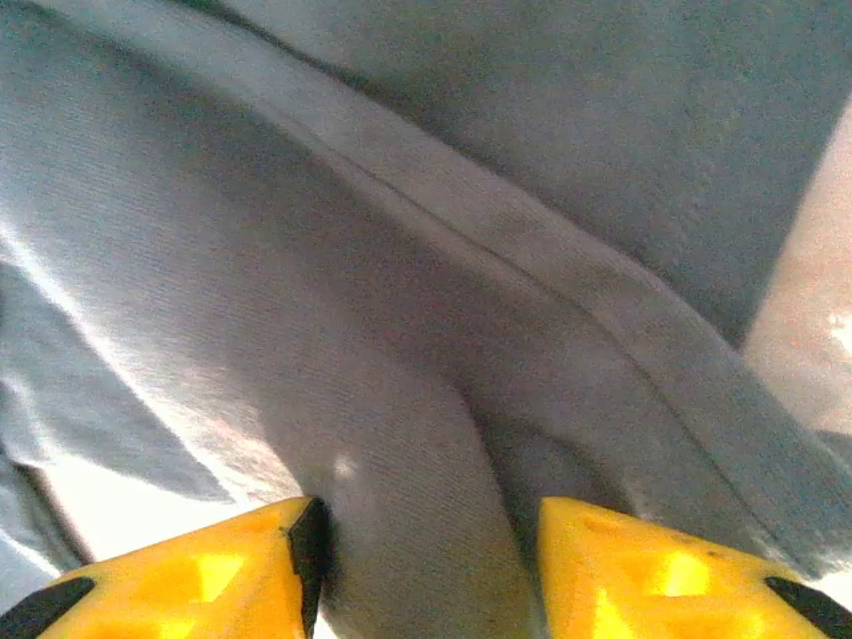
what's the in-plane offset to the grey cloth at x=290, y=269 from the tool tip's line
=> That's 1.1 in to the left and 1.5 in up.
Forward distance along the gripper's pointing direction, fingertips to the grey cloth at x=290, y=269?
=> Around 1.1 in to go.
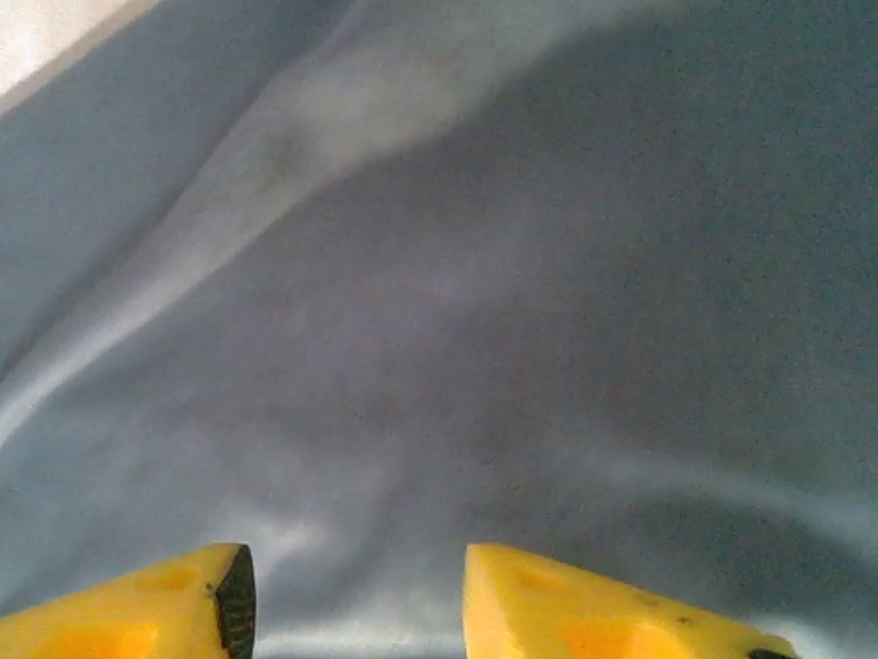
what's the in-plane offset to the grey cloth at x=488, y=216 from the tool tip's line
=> That's 0.8 in to the right and 1.5 in up.
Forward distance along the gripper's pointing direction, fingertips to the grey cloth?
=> Around 1.4 in to go.
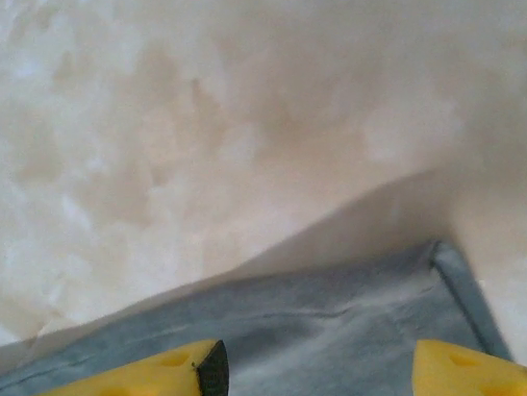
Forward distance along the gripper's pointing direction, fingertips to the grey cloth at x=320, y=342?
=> Around 1.6 in to go.
